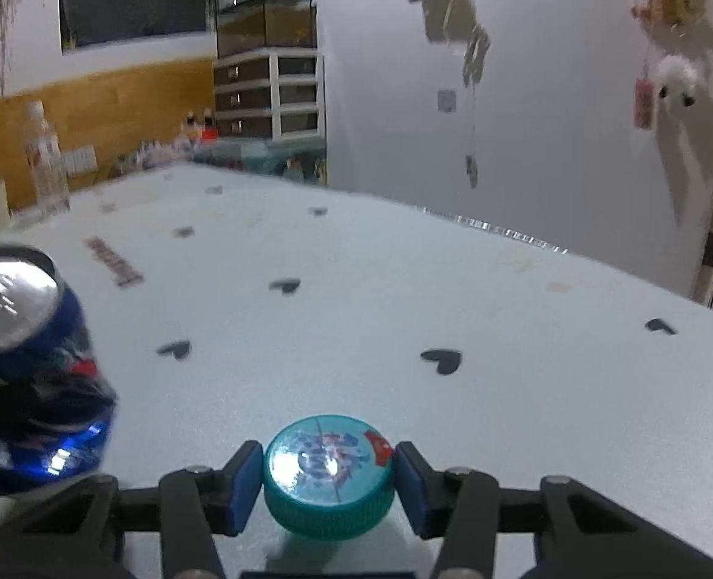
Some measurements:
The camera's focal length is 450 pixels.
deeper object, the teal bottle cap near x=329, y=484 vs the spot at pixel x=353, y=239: the spot at pixel x=353, y=239
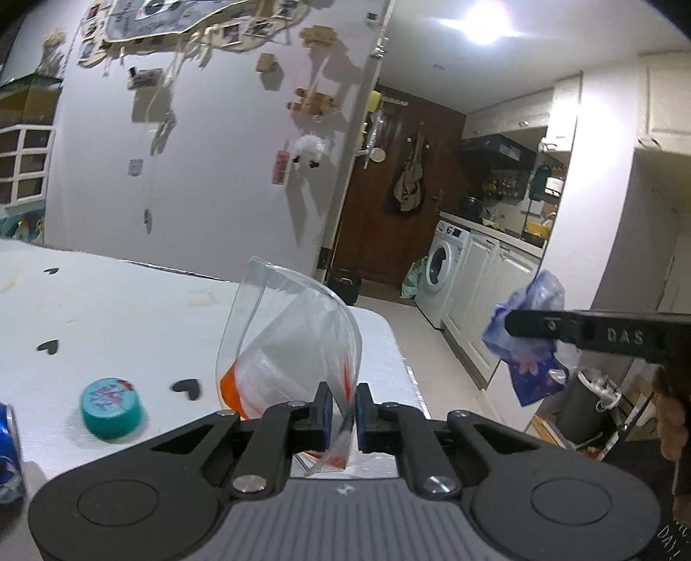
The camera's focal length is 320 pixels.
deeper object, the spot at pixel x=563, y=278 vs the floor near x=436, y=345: the floor near x=436, y=345
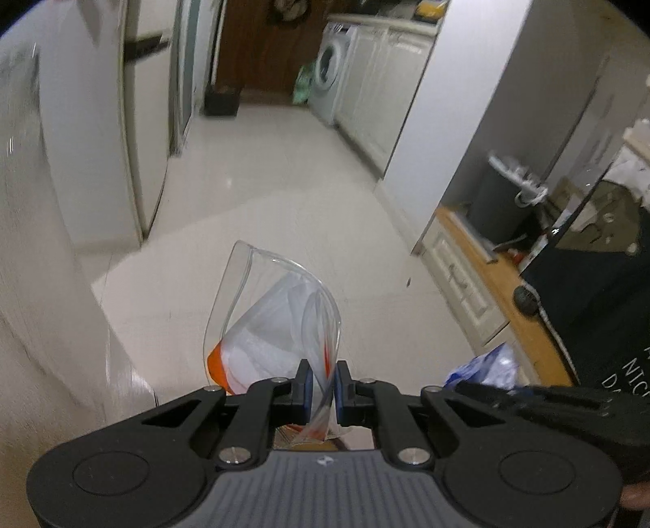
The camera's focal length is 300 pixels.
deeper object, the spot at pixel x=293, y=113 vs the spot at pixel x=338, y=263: the spot at pixel x=293, y=113
